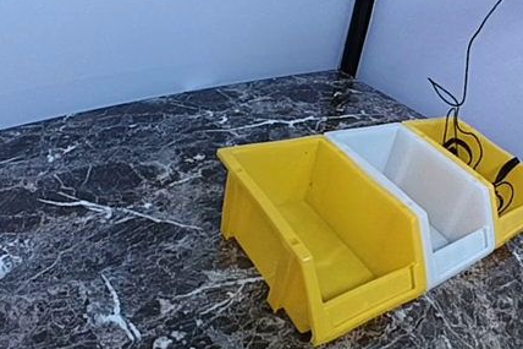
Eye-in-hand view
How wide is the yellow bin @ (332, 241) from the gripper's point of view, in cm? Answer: Somewhere near 12.7 cm.
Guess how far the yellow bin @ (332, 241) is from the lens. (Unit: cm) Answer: Approximately 40.0 cm.
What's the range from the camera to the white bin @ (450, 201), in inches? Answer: Somewhere near 16.1 in.
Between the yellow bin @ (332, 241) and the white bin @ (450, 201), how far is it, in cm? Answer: I'd say 13.9 cm.
